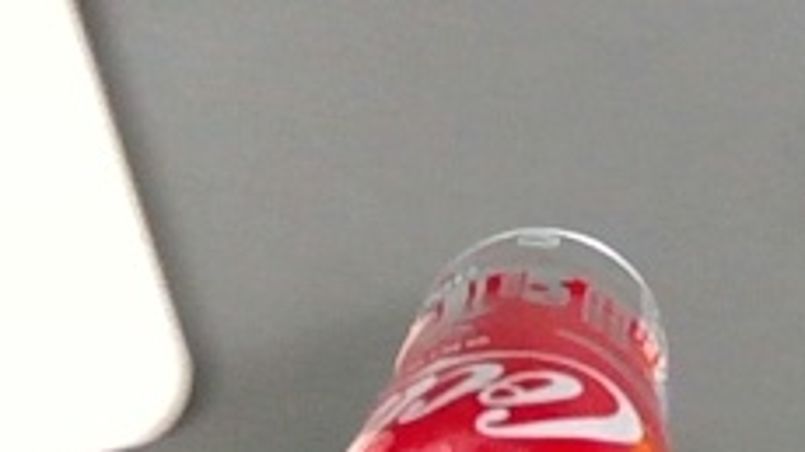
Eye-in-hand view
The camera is 53.6 centimeters above the table.
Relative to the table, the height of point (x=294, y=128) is 0.0 centimeters.
